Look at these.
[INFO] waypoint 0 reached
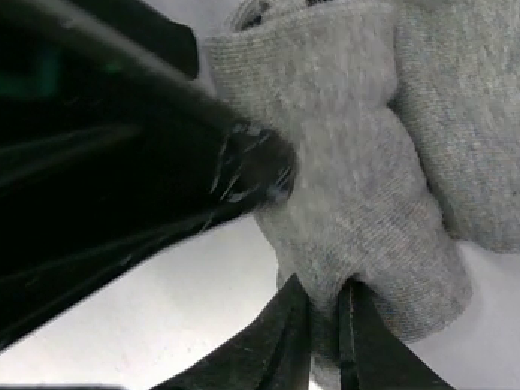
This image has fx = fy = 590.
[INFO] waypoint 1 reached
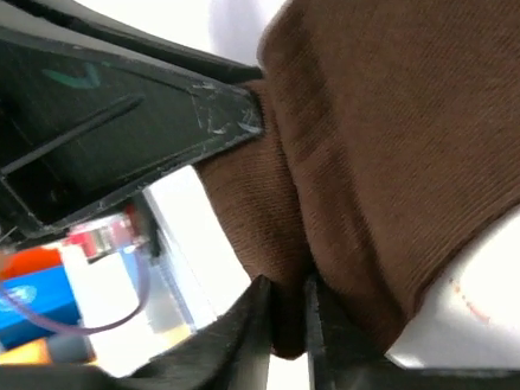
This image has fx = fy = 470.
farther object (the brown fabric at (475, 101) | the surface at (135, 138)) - the surface at (135, 138)
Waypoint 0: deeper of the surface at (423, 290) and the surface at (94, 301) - the surface at (94, 301)
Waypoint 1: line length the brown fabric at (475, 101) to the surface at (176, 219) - 32 cm
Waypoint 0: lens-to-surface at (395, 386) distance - 8 cm
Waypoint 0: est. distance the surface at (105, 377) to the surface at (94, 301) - 3 cm
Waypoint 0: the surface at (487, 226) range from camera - 13 cm
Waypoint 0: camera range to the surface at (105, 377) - 21 cm
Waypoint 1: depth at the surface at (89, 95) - 15 cm
